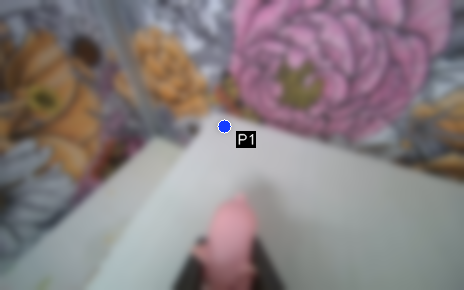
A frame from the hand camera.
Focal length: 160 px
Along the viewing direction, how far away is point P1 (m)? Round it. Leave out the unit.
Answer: 0.17
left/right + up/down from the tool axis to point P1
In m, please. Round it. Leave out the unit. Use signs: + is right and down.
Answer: (0.00, -0.03)
